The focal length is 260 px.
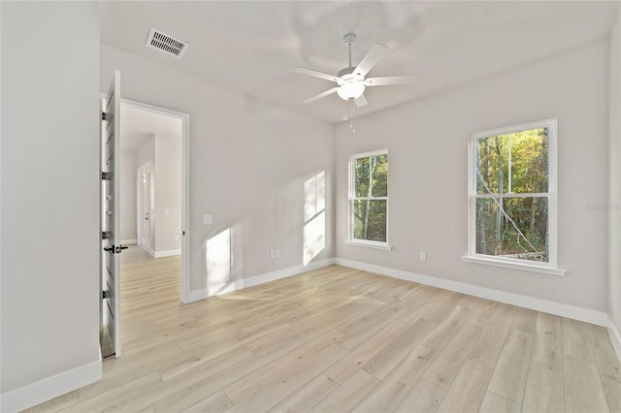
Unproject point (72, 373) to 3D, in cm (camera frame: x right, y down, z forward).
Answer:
(-160, 112, 175)

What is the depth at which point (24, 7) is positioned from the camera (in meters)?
1.61

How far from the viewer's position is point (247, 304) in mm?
3252

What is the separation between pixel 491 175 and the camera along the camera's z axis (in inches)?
138

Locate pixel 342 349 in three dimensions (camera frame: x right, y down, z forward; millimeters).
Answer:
(271, 1228, 2246)

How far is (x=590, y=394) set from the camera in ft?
5.62

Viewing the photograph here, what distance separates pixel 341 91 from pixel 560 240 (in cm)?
295

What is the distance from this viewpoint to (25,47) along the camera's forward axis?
63.7 inches

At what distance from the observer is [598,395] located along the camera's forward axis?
5.59ft

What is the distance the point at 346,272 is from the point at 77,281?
375cm

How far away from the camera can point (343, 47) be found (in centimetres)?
275

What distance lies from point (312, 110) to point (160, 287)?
376cm

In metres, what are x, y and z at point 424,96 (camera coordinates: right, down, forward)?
(1.75, -1.69, 4.01)

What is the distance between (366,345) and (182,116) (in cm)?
328

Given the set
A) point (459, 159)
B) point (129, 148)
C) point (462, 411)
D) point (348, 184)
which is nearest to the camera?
point (462, 411)

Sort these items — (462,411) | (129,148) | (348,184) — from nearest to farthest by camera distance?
(462,411) → (348,184) → (129,148)

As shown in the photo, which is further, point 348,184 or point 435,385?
point 348,184

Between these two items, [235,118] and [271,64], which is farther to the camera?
[235,118]

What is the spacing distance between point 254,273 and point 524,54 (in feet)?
14.4

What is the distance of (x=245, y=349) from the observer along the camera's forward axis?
225 cm

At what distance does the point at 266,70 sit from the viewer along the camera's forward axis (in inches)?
127

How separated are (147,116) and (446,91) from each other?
5284 millimetres

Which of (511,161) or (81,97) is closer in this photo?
(81,97)
